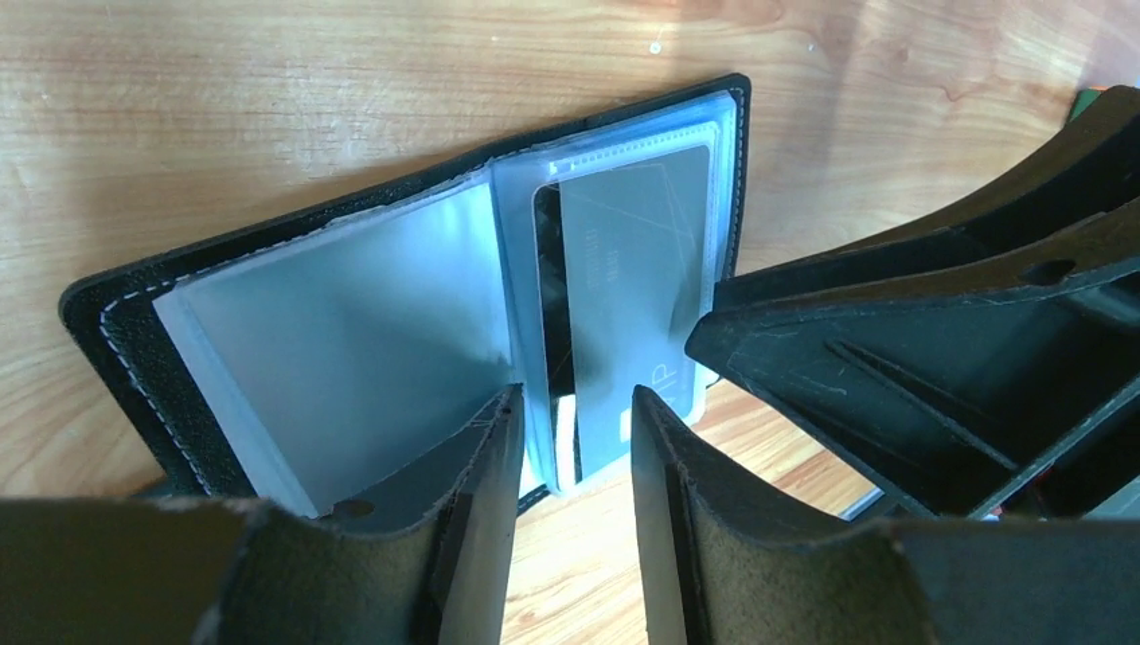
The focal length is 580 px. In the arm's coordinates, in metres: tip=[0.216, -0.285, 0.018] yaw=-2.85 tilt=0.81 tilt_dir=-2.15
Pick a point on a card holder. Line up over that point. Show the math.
Card holder: at (303, 346)
Where the gripper would land: (573, 395)
Offset right in the picture ≈ -0.060 m
Offset up in the picture ≈ 0.029 m
Picture right, in the arm's axes = (cos(yaw), sin(yaw)) = (cos(-2.85), sin(-2.85)) = (-0.958, -0.287)
Picture up, in the arm's axes = (-sin(yaw), cos(yaw)) = (0.287, -0.958)
Move = offset right * picture right + offset up * picture up = -0.060 * (-0.958, -0.287) + 0.029 * (0.287, -0.958) = (0.066, -0.011) m
Goal = tip + move = (0.216, -0.285) + (0.066, -0.011) = (0.282, -0.296) m
Length of the move = sqrt(0.066^2 + (-0.011)^2) = 0.067 m
Lined up to begin with (within 0.02 m)? 0.067 >= 0.02, so no
